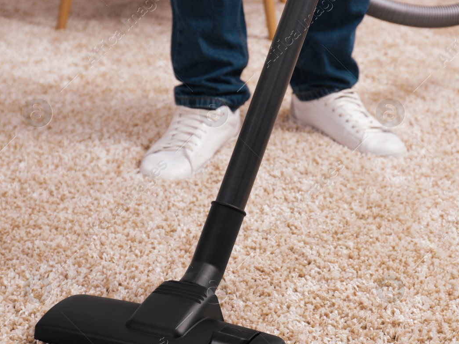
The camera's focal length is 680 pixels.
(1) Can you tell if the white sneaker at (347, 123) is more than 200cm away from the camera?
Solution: nope
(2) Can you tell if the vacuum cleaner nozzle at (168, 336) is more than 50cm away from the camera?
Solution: yep
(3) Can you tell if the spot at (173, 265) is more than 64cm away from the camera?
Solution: yep
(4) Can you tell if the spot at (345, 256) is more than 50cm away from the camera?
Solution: yep
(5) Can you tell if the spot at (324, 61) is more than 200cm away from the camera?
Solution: nope
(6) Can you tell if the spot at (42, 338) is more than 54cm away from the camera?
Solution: yep
